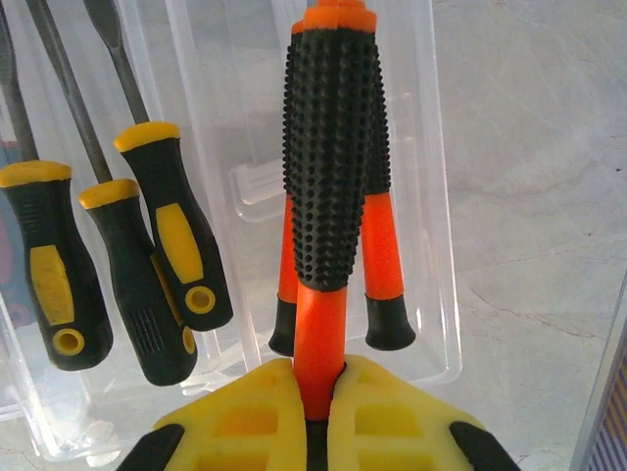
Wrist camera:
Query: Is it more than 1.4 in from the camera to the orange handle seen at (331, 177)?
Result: Yes.
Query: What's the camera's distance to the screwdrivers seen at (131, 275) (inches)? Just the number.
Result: 4.1
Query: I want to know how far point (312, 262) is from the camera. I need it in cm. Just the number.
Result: 7.3
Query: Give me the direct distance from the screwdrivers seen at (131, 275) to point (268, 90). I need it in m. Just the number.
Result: 0.145
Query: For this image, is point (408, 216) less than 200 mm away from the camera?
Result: No.
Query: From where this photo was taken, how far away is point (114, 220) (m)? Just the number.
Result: 0.103
